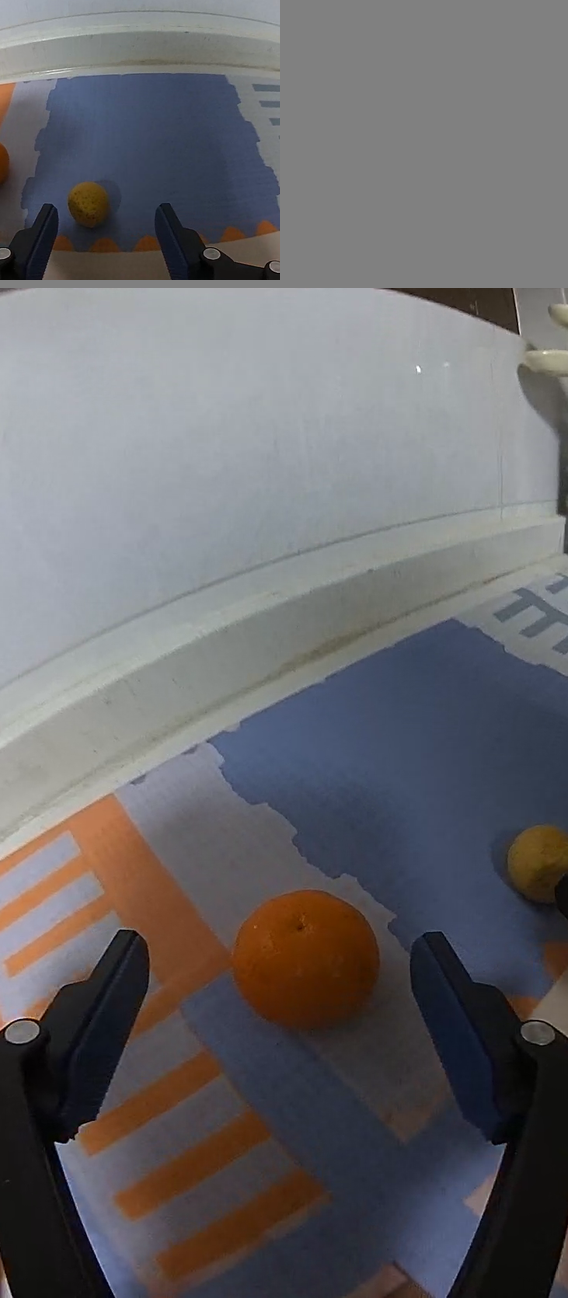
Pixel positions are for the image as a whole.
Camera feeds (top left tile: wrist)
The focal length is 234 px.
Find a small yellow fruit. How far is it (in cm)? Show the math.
Pixel: (88, 204)
Endpoints: (85, 181), (92, 228)
Size in pixels = sqrt((92 - 85)^2 + (228 - 181)^2) = 48 px
Physical size: about 2.9 cm
Depth = focal length * physical size / size in pixels = 234 * 2.9 / 48 = 14.1 cm
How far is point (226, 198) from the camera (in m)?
0.147
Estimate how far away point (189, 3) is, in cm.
21.6
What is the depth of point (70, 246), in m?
0.136
